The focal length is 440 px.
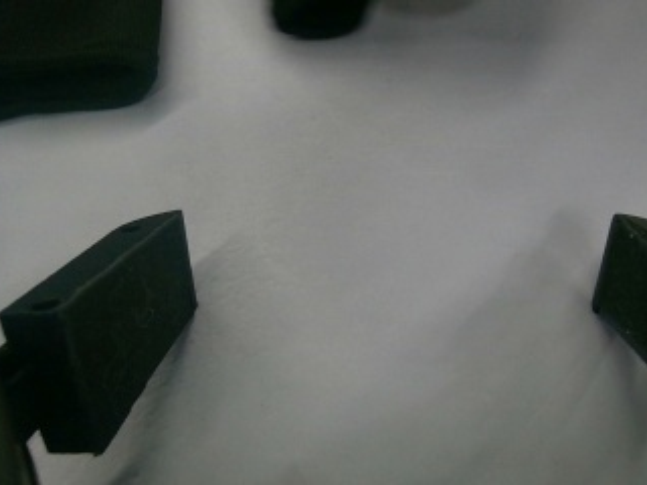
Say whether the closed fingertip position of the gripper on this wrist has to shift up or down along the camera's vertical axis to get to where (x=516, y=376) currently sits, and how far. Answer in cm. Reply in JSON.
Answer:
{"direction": "down", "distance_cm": 2.7}

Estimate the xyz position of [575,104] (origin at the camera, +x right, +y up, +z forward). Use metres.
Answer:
(0.072, 0.040, 0.119)

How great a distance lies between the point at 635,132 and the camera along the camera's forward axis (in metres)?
0.114

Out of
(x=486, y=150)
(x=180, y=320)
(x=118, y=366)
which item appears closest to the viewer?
(x=118, y=366)

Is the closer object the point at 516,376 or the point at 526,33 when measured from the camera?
the point at 516,376

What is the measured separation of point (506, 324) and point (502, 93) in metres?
0.068

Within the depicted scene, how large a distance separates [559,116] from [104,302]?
0.391ft

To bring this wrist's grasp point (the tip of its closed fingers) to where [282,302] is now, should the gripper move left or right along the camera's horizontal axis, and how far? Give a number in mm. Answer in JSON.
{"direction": "left", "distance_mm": 30}

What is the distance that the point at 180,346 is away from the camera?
0.321ft

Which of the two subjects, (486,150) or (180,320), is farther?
(486,150)

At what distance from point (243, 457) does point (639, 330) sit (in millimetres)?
78

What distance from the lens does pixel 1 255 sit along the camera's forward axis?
0.110 meters

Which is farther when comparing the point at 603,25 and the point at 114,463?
the point at 603,25

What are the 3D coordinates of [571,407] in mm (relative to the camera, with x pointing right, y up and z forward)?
(52, -35, 87)

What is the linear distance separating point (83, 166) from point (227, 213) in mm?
41

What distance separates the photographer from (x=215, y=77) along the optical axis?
12.9 centimetres

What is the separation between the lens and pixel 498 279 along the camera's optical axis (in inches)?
3.91

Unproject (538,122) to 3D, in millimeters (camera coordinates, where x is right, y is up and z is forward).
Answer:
(60, 34, 117)

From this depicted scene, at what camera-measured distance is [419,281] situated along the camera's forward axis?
10.0 cm

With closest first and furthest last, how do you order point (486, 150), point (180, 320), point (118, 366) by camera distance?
point (118, 366) < point (180, 320) < point (486, 150)

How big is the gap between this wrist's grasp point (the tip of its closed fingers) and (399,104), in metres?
0.043

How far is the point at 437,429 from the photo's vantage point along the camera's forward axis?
0.087 m

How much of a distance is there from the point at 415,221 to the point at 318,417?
0.165ft

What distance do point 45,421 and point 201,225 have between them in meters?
0.054

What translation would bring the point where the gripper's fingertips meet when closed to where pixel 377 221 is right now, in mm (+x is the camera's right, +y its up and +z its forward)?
(-7, 7, -2)

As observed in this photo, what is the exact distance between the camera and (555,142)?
0.375 ft

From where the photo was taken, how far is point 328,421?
0.089 metres
